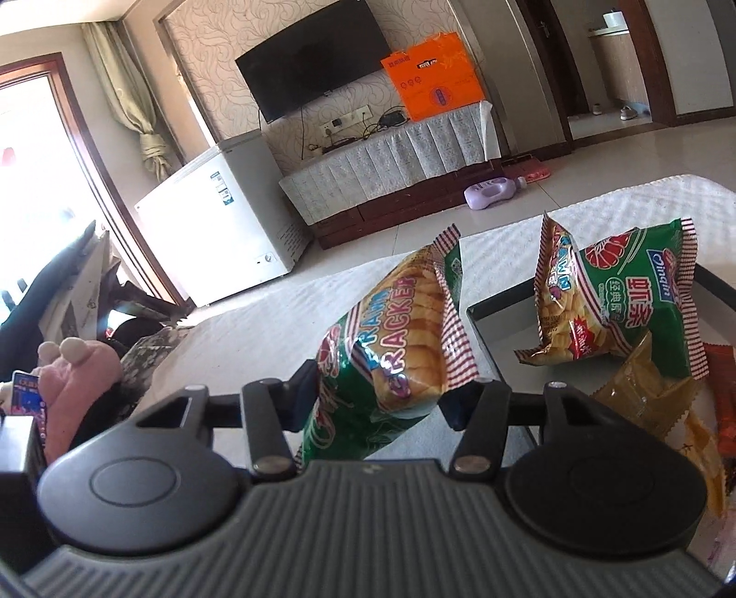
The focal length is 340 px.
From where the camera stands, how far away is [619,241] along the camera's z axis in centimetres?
16.7

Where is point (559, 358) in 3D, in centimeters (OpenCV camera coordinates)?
(11.4, 4.6, 18.6)

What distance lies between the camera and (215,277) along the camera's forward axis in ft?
6.783

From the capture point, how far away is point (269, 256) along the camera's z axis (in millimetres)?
1912

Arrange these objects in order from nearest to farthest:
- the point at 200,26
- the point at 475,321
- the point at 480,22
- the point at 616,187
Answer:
the point at 475,321
the point at 616,187
the point at 480,22
the point at 200,26

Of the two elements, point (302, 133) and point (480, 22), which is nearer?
point (480, 22)

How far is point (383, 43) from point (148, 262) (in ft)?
6.990

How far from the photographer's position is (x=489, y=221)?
59.64 inches

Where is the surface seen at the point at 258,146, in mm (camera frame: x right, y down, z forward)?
(-735, -867, 1935)

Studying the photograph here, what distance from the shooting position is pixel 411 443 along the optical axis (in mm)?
218

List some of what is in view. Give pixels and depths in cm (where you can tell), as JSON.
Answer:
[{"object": "green cracker bag", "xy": [386, 359]}, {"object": "TV", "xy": [313, 60], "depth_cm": 176.1}]

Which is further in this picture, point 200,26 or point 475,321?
point 200,26

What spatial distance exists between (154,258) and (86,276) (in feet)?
4.407

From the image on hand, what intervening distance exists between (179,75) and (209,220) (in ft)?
4.162

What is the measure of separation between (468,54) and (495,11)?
1.178ft

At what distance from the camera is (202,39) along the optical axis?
1.755 m

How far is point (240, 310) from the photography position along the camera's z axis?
55.7 cm

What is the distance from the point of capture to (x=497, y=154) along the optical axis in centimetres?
158.4
